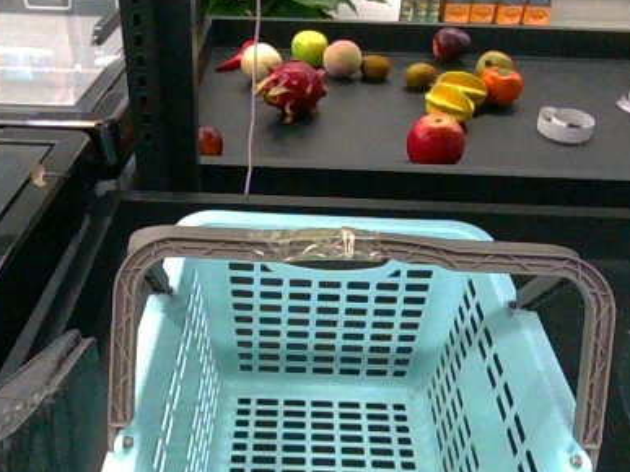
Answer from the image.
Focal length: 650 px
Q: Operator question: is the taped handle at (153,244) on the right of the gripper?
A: no
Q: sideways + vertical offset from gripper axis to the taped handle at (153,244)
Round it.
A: left: 3 inches / down: 5 inches
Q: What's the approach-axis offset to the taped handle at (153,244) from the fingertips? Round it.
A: 9 inches
